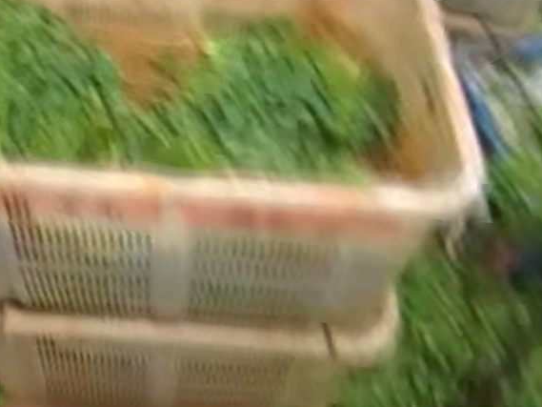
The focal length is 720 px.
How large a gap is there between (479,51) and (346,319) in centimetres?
80.3

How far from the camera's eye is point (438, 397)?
145.2cm

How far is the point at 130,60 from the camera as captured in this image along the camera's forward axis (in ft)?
3.511

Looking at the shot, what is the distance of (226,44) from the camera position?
1115 millimetres

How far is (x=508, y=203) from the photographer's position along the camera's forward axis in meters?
1.383

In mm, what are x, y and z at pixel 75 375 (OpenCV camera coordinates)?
(-328, 289, 1180)

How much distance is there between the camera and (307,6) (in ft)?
3.740

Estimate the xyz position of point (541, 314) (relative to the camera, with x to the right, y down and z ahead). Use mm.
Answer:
(480, 198, 1408)

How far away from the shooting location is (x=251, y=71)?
1.063 metres

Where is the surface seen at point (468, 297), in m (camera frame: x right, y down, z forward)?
(0.369, 0.179, 1.463)

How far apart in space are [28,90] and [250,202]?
356 mm

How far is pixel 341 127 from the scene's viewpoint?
0.998m

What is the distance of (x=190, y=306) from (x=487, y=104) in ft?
2.869

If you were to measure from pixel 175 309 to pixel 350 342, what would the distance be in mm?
259

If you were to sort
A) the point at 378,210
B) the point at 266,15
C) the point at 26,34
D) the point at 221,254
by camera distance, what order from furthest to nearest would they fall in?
the point at 266,15 > the point at 26,34 > the point at 221,254 > the point at 378,210

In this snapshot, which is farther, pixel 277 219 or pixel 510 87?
pixel 510 87

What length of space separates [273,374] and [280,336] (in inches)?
5.17

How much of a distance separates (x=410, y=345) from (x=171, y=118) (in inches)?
29.53

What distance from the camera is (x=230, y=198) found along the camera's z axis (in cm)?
79.2

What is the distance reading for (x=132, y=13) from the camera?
46.93 inches

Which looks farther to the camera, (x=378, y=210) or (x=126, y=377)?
(x=126, y=377)

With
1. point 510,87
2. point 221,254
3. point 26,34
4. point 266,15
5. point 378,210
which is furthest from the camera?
point 510,87

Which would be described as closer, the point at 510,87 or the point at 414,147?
the point at 414,147
